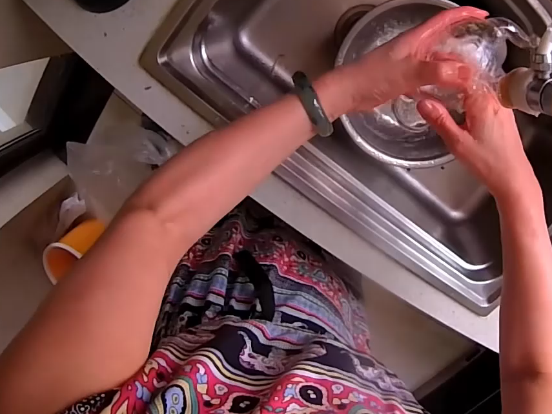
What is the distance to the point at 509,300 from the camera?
0.344m

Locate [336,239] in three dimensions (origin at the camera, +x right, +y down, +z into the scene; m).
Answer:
(0.085, 0.046, 0.564)

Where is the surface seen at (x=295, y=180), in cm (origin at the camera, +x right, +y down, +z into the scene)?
(2.6, -3.6, 53.1)

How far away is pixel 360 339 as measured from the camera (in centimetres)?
64.5

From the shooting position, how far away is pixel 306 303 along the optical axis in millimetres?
548

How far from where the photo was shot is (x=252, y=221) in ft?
2.425

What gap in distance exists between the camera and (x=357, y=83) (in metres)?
0.331

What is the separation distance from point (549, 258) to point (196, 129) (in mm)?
443

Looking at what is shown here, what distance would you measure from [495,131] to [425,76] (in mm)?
83

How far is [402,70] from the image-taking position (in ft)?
1.023

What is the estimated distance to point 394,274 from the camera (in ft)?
1.901

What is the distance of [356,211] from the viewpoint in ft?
1.775

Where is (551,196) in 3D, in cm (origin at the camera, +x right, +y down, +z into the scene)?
(43.1, -0.4, 52.0)

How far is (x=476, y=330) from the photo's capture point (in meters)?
0.621
